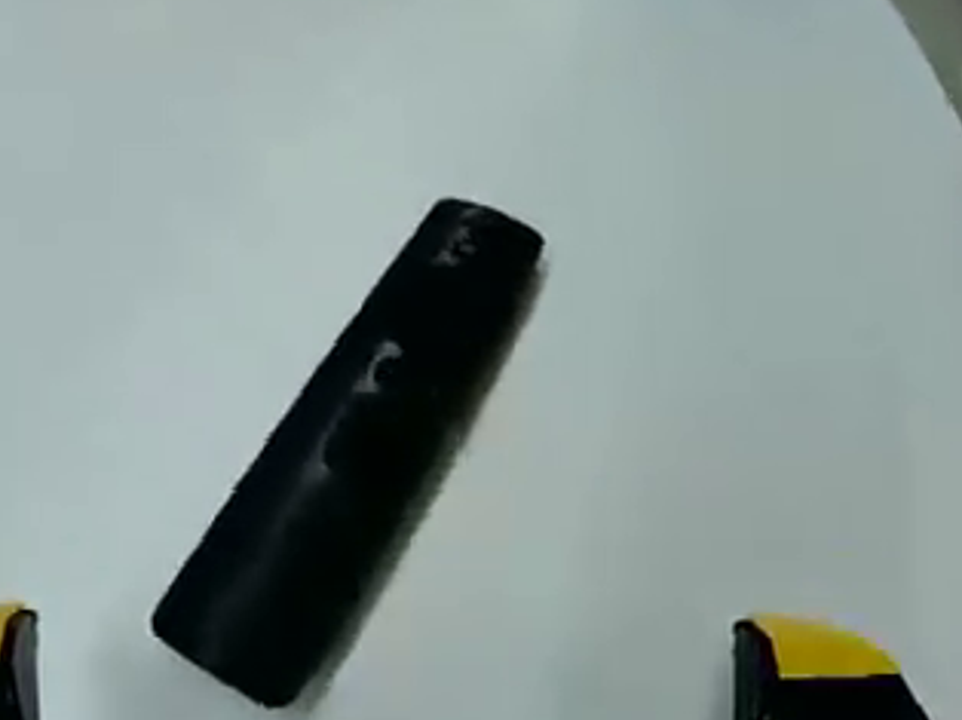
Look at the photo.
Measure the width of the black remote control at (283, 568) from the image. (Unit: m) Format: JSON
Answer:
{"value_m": 0.039}
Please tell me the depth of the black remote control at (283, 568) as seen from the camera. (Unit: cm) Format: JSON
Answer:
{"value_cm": 13.3}
